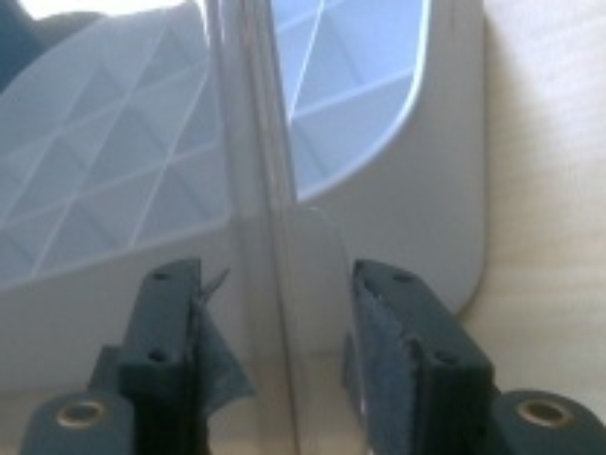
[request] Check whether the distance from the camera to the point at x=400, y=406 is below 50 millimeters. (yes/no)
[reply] No
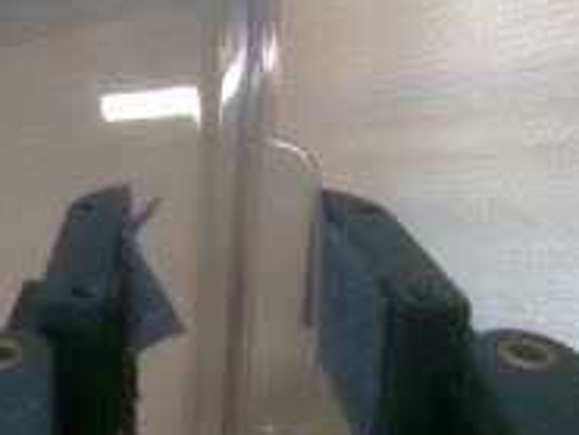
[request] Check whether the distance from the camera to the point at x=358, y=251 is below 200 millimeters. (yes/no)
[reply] Yes
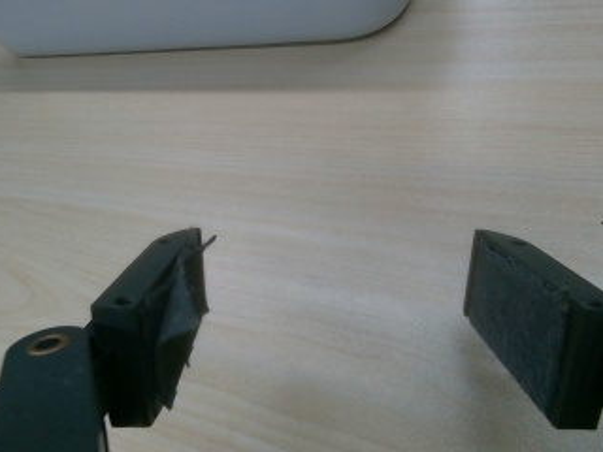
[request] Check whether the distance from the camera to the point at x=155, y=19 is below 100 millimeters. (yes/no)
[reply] No
